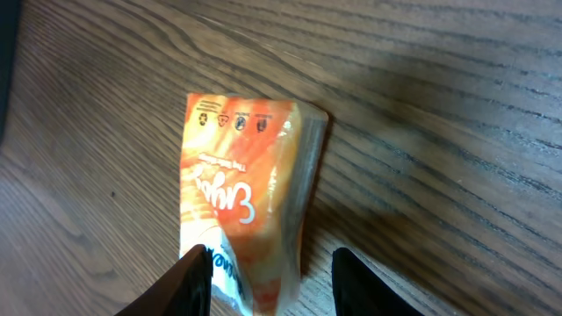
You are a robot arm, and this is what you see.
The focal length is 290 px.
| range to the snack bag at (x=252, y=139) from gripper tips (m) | 0.04 |
